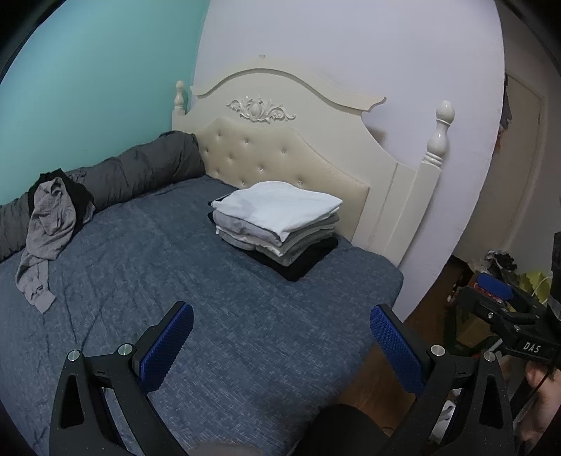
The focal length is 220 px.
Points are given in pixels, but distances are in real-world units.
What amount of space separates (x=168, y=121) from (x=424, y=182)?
56.38 inches

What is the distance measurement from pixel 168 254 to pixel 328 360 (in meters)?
0.554

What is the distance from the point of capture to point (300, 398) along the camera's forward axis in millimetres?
329

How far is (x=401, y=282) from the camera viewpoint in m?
0.609

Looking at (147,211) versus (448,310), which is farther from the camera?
(448,310)

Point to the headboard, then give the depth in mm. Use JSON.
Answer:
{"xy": [280, 140], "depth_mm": 772}

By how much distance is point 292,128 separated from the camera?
731mm

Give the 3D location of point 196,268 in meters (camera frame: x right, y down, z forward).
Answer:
(-0.249, 0.086, 0.598)

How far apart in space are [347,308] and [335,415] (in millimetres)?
280

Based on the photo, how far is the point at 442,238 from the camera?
2.064ft

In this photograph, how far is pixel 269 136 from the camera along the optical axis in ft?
2.604

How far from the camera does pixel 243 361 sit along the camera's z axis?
0.389 metres

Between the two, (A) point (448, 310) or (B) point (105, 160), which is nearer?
(B) point (105, 160)

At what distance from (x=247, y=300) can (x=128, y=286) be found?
347 millimetres

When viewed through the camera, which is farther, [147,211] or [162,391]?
[147,211]

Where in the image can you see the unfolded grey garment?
(47, 228)

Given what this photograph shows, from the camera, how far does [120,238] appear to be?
0.642m

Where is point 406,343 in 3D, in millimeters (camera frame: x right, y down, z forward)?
(54, 45, 74)

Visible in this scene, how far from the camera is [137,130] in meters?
0.978
